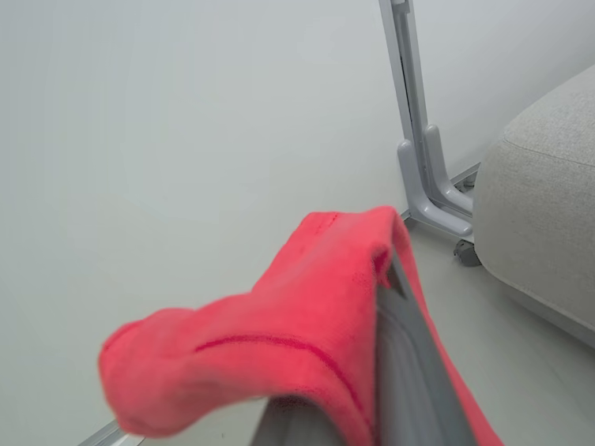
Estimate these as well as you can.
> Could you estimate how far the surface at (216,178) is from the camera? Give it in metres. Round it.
0.61 m
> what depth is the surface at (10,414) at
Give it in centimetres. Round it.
60 cm
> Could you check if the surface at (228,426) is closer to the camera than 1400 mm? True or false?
true
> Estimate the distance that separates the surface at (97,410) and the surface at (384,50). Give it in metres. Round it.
0.76 m
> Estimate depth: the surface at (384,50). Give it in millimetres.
667 mm
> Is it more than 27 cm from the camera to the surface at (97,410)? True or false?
true
